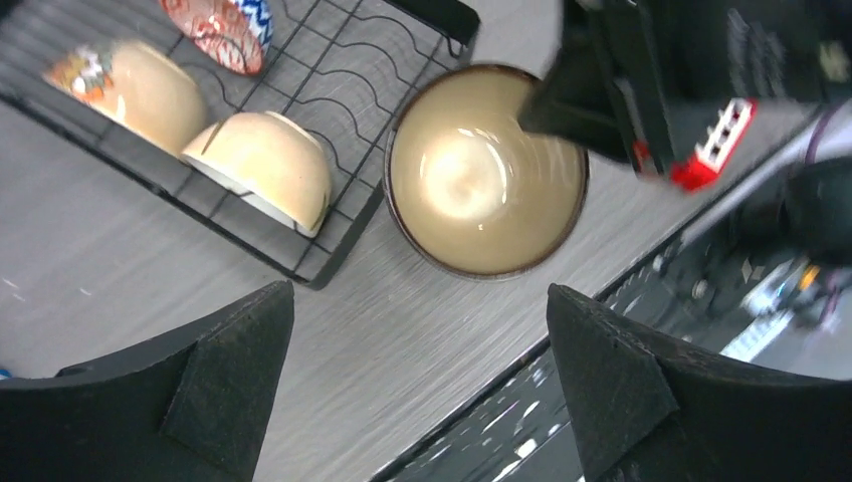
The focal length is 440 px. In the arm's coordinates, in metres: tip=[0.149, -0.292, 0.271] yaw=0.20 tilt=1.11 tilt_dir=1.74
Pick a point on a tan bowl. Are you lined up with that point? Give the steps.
Tan bowl: at (486, 181)
Where the gripper would land, going straight down: (403, 327)
Error right in the image ~ 0.047 m
Error up in the image ~ 0.082 m
Image right, in the arm's axes = (cos(yaw), sin(yaw)) = (cos(0.20), sin(0.20)) = (0.980, 0.199)
Image up, in the arm's axes = (-sin(yaw), cos(yaw)) = (-0.199, 0.980)
Move = error right * image right + error up * image up = 0.047 * (0.980, 0.199) + 0.082 * (-0.199, 0.980) = (0.030, 0.090) m
Goal = tip + move = (0.149, -0.292) + (0.030, 0.090) = (0.179, -0.202) m
Length of the move = sqrt(0.030**2 + 0.090**2) = 0.095 m
Lined up (within 0.02 m)? 0.095 >= 0.02, so no
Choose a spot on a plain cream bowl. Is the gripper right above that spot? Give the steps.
Plain cream bowl: at (255, 153)
Where the gripper would land, going straight down: (403, 327)
Error right in the image ~ -0.105 m
Error up in the image ~ 0.111 m
Image right, in the arm's axes = (cos(yaw), sin(yaw)) = (cos(0.20), sin(0.20)) = (0.980, 0.199)
Image up, in the arm's axes = (-sin(yaw), cos(yaw)) = (-0.199, 0.980)
Move = error right * image right + error up * image up = -0.105 * (0.980, 0.199) + 0.111 * (-0.199, 0.980) = (-0.125, 0.088) m
Goal = tip + move = (0.149, -0.292) + (-0.125, 0.088) = (0.024, -0.204) m
Length of the move = sqrt((-0.125)**2 + 0.088**2) = 0.153 m
Lined up (within 0.02 m)? 0.153 >= 0.02, so no
